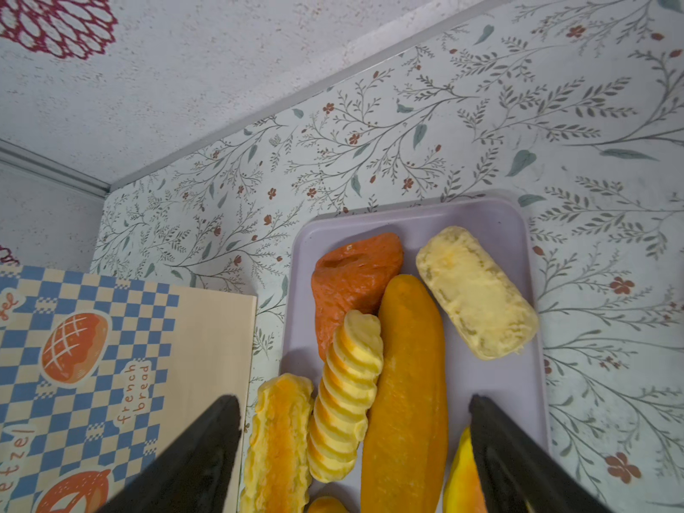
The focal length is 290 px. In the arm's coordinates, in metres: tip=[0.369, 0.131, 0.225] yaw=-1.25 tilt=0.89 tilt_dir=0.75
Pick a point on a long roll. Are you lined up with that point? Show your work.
Long roll: pixel (410, 364)
Spot straight below the gripper: (445, 374)
Error right in the image ≈ -0.025 m
Error up in the image ≈ 0.008 m
Image right, in the arm's axes = (cos(yaw), sin(yaw)) = (cos(-1.25), sin(-1.25)) = (0.315, -0.949)
Image up, in the arm's axes = (-sin(yaw), cos(yaw)) = (0.949, 0.315)
Move = error right × image right + error up × image up = -0.025 × (0.315, -0.949) + 0.008 × (0.949, 0.315) = (0.000, 0.026) m
New position = tip + move = (0.369, 0.131) + (0.000, 0.026) = (0.369, 0.157) m
Length of the move = √(0.000² + 0.026²) = 0.026 m
Lined up (within 0.02 m)? 0.026 ≥ 0.02, so no
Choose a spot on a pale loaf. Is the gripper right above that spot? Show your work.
Pale loaf: pixel (476, 293)
Spot straight below the gripper: (445, 374)
Error right in the image ≈ 0.033 m
Error up in the image ≈ 0.060 m
Image right, in the arm's axes = (cos(yaw), sin(yaw)) = (cos(-1.25), sin(-1.25)) = (0.315, -0.949)
Image up, in the arm's axes = (-sin(yaw), cos(yaw)) = (0.949, 0.315)
Move = error right × image right + error up × image up = 0.033 × (0.315, -0.949) + 0.060 × (0.949, 0.315) = (0.067, -0.012) m
New position = tip + move = (0.369, 0.131) + (0.067, -0.012) = (0.436, 0.119) m
Length of the move = √(0.067² + (-0.012)²) = 0.068 m
Lined up (within 0.02 m)? 0.068 ≥ 0.02, so no
